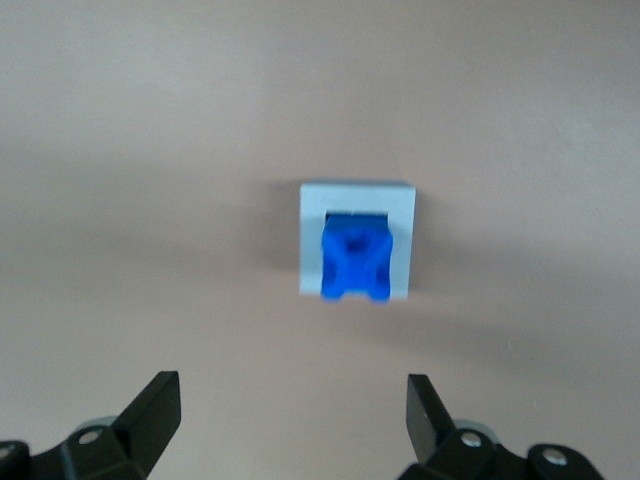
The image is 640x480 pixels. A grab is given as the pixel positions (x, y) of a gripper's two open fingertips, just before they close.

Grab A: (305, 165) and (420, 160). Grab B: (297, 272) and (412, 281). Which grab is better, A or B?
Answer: B

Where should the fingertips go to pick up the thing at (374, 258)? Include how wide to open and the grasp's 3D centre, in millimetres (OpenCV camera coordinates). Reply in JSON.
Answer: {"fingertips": [[298, 250], [417, 229]], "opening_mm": 87, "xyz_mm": [24, 0, 280]}

